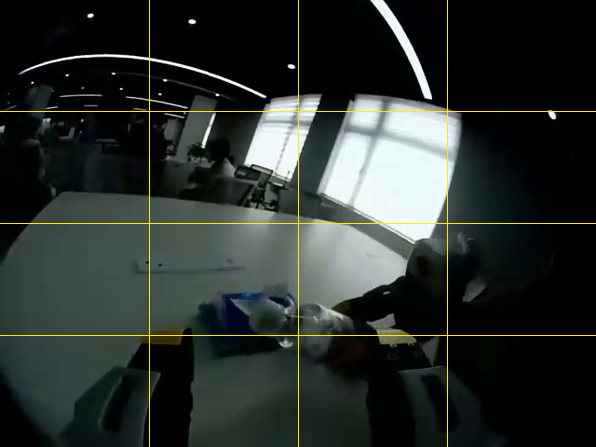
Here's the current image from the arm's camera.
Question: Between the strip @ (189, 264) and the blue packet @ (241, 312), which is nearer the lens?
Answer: The blue packet

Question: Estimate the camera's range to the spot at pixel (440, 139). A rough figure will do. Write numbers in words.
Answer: One hundred fifty-two centimetres

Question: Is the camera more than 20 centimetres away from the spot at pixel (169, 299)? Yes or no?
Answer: Yes

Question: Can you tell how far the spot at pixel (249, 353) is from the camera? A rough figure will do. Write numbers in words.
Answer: Twenty-seven centimetres

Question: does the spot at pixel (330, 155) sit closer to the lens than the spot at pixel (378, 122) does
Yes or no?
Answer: No

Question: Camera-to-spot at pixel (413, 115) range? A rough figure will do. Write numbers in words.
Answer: One hundred seventy-one centimetres

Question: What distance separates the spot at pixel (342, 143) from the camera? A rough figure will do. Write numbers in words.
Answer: Two hundred sixty-two centimetres

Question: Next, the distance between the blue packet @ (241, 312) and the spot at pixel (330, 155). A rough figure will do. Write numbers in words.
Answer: Two hundred seventy-eight centimetres

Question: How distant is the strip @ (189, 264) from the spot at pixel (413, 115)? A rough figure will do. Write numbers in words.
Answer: Two hundred sixty-five centimetres

